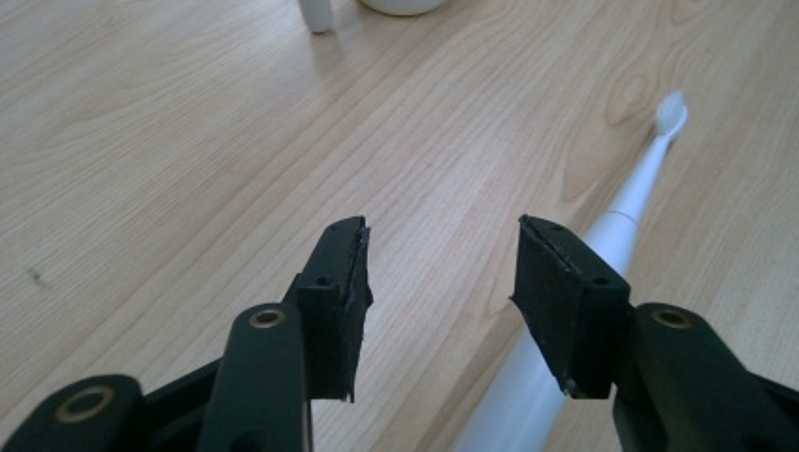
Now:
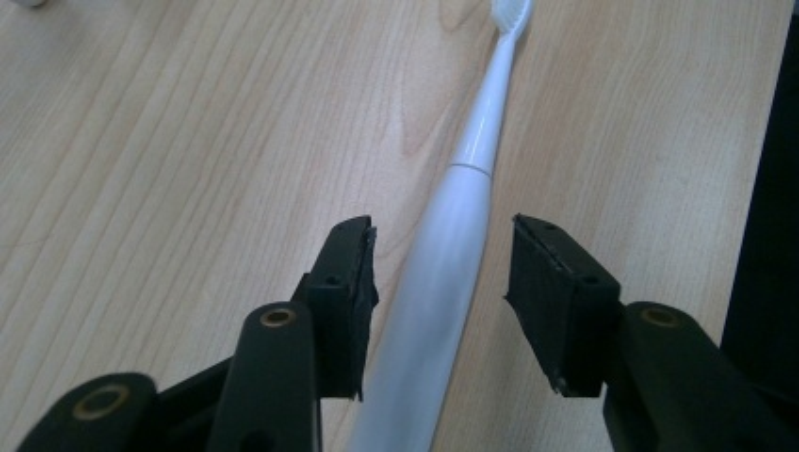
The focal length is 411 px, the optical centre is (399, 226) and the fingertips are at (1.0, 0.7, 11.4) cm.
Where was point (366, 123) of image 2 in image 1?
[536, 169]
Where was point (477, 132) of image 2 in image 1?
[631, 195]
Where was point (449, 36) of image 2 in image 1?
[610, 129]
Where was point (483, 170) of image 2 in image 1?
[634, 220]
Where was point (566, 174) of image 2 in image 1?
[691, 251]
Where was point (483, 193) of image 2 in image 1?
[630, 238]
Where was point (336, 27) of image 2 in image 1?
[526, 100]
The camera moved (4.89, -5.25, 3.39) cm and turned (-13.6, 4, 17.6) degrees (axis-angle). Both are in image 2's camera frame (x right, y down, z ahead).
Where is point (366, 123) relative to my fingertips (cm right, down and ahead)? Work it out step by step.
In image 1: (536, 169)
Lens distortion: small
Without the rotation = (536, 169) rotated by (13.6, -4, -17.6) degrees = (474, 30)
Disparity in x = 474 - 366 = 108 px
Pixels from centre = 474 - 399 = 75 px
Depth = (focal length * move right - pixels from centre * move ahead) / disparity = (411 * 4.89 - 75 * 3.39) / 108 = (2009.79 - 254.25) / 108 = 1755.54 / 108 = 16.3 cm
Right of the camera = (x - centre x) * depth / focal length = (366 - 399) * 16.3 / 411 = -1.3 cm
Down from the camera = (y - centre y) * depth / focal length = (123 - 226) * 16.3 / 411 = -4.1 cm
Offset = (right, down, depth) - fingertips = (-1.3, -4.1, 16.3) - (1.0, 0.7, 11.4) = (-2.3, -4.8, 4.9) cm
Between the fingers? no
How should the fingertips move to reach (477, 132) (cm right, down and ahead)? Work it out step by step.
In image 1: (631, 195)
Lens distortion: small
Without the rotation = (631, 195) rotated by (13.6, -4, -17.6) degrees = (573, 29)
Disparity in y = 29 - 132 = -103 px
Pixels from centre = 29 - 226 = -197 px
Depth = (focal length * move down - pixels from centre * move ahead) / disparity = (411 * (-5.25) - (-197) * 3.39) / (-103) = (-2157.75 - (-667.83)) / (-103) = -1489.92 / (-103) = 14.5 cm
Right of the camera = (x - centre x) * depth / focal length = (477 - 399) * 14.5 / 411 = 2.8 cm
Down from the camera = (y - centre y) * depth / focal length = (132 - 226) * 14.5 / 411 = -3.3 cm
Offset = (right, down, depth) - fingertips = (2.8, -3.3, 14.5) - (1.0, 0.7, 11.4) = (1.8, -4.0, 3.1) cm
Between the fingers? no
